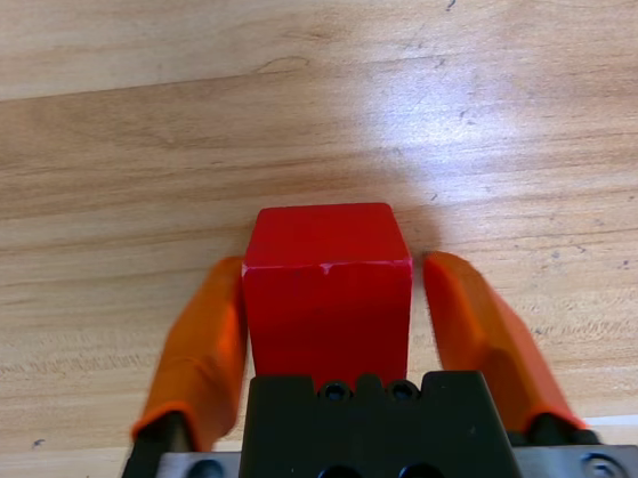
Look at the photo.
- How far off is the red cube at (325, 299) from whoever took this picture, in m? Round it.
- 0.11 meters from the camera.
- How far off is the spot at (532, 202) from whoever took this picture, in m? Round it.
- 0.14 meters from the camera.
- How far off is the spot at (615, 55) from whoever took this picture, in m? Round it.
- 0.12 meters from the camera.
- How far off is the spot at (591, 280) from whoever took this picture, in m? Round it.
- 0.15 meters from the camera.
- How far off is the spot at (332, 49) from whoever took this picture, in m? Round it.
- 0.12 meters from the camera.
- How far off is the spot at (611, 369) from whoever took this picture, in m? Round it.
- 0.17 meters from the camera.
